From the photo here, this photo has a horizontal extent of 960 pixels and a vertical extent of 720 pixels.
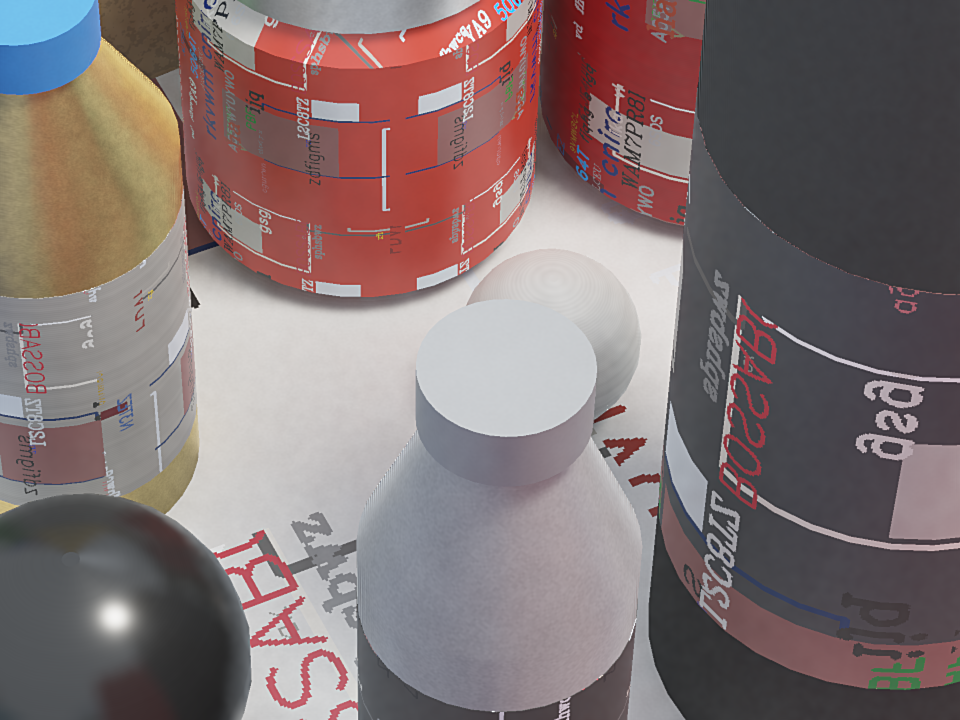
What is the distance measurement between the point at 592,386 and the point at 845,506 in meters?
0.08

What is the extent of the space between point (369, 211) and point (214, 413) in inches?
2.23

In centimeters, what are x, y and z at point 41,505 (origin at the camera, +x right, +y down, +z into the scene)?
(-8.5, 2.8, 67.4)

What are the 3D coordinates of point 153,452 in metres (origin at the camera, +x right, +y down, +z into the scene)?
(-0.069, 0.020, 0.731)

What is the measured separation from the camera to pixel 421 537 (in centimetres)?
58.8

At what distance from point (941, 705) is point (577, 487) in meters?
0.13

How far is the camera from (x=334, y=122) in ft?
2.43

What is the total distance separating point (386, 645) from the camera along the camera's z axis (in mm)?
605

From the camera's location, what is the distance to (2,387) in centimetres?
70.2

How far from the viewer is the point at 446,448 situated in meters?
0.57

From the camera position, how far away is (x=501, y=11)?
0.74 m

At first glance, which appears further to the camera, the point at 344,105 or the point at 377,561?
the point at 344,105

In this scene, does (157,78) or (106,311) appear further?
(157,78)

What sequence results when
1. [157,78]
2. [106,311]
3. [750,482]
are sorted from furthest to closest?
[157,78] > [106,311] > [750,482]

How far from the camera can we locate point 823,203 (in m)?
0.58

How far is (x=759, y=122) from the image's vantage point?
1.911ft
